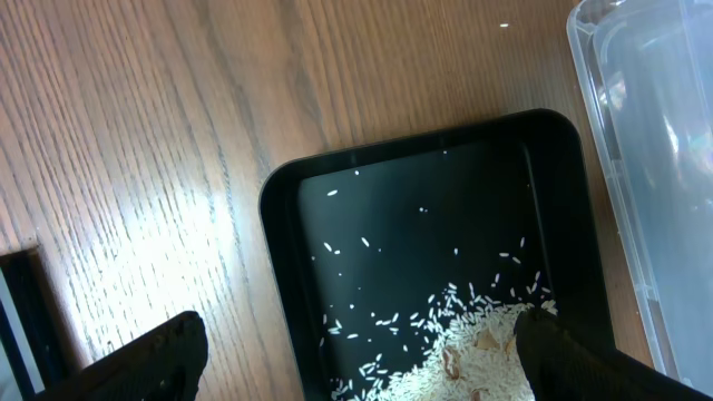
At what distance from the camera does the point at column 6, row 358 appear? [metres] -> 0.207
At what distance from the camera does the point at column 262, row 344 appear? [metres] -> 0.237
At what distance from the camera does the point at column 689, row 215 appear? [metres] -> 0.250
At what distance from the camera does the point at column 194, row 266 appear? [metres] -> 0.230
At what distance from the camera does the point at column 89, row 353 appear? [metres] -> 0.227
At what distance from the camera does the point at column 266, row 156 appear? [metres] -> 0.231
